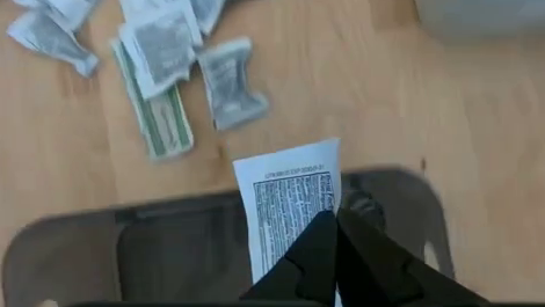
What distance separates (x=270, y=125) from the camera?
24.5cm

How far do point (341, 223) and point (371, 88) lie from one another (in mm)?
165

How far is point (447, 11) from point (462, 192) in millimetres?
110

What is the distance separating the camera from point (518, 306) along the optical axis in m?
0.03

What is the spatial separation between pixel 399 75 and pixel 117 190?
0.20m

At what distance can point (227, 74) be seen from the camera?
0.810 feet

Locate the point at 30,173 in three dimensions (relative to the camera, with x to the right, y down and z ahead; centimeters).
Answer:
(-16.0, 1.3, 25.8)

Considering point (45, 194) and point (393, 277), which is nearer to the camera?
point (393, 277)

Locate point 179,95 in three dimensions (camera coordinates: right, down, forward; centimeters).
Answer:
(-6.0, -3.8, 25.1)

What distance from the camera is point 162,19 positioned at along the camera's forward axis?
250 mm

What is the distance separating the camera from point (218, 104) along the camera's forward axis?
0.808 feet

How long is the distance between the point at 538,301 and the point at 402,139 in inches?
5.19

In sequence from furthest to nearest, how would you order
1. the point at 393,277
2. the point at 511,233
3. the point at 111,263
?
the point at 111,263 > the point at 511,233 > the point at 393,277

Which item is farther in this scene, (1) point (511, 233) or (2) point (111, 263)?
(2) point (111, 263)

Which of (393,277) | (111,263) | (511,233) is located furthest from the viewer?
(111,263)

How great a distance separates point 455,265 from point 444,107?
0.10m

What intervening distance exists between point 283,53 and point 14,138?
0.616 ft

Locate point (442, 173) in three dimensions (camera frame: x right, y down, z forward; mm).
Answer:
(108, 13, 232)

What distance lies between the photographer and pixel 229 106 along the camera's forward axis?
246 mm

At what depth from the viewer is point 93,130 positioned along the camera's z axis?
0.26 m

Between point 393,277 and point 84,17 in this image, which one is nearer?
point 393,277

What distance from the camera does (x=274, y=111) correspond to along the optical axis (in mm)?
245

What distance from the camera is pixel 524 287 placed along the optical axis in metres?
0.22
